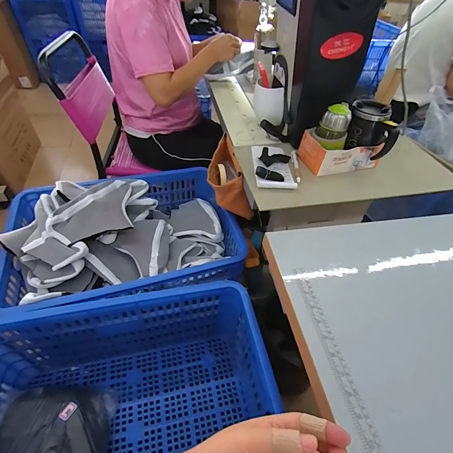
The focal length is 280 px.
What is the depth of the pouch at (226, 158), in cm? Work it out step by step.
Edges: (220, 139), (250, 220)
Physical size parallel to the image plane ≈ 24.4 cm
Apparent size = √((250 − 220)² + (220 − 139)²) = 86 px
Depth = focal length × physical size / apparent size = 280 × 24.4 / 86 = 79.4 cm
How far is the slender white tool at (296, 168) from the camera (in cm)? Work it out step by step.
Edges: (292, 150), (299, 183)
Physical size parallel to the image plane ≈ 8.3 cm
Apparent size = √((299 − 292)² + (183 − 150)²) = 34 px
Depth = focal length × physical size / apparent size = 280 × 8.3 / 34 = 68.4 cm
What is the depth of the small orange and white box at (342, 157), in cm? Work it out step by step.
Edges: (298, 147), (377, 164)
Physical size parallel to the image plane ≈ 20.4 cm
Apparent size = √((377 − 298)² + (164 − 147)²) = 81 px
Depth = focal length × physical size / apparent size = 280 × 20.4 / 81 = 70.5 cm
